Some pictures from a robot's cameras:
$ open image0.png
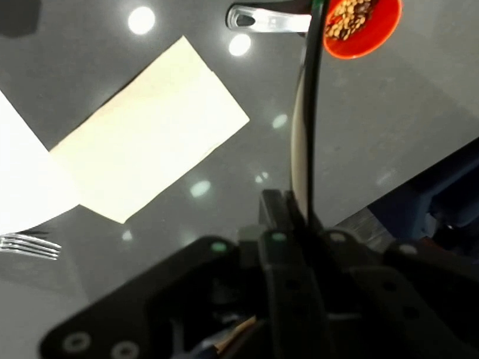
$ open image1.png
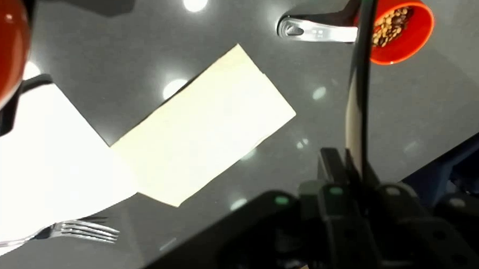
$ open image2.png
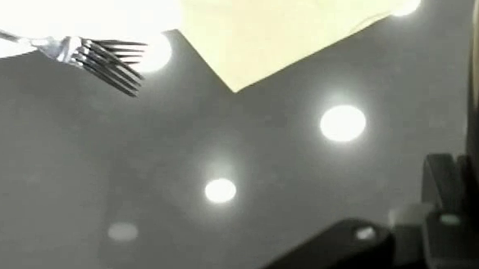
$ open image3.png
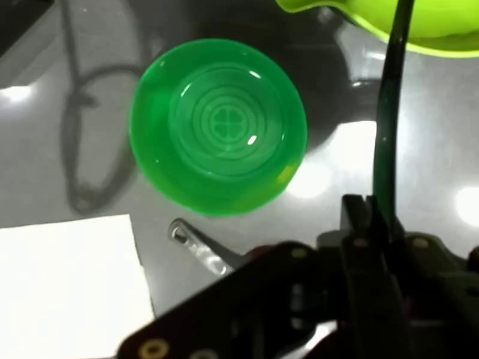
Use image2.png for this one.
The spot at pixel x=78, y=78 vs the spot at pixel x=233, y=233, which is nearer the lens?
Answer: spot at pixel x=78, y=78
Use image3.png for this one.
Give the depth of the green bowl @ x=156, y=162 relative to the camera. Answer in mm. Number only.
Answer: 321
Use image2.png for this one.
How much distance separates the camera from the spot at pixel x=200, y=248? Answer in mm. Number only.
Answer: 626
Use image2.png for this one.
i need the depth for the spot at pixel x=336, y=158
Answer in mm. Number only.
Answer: 535
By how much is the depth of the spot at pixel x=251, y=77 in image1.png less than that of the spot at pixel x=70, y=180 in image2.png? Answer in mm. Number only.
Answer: 204
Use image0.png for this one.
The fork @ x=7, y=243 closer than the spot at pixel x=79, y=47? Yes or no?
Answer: no
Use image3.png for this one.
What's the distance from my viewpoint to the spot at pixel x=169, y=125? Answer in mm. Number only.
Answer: 341
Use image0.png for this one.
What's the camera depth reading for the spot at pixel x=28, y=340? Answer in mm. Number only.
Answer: 512
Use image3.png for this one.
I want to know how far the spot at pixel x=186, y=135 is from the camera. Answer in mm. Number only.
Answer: 345
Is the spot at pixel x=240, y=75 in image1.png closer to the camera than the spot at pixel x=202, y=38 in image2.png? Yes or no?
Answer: yes
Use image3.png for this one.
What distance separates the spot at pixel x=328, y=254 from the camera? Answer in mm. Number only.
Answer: 126
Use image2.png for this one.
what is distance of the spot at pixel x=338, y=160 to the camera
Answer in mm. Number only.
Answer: 539
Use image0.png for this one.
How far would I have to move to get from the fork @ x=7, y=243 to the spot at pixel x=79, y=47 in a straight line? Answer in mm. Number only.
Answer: 195
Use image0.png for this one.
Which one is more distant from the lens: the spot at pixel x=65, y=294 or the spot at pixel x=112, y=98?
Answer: spot at pixel x=65, y=294
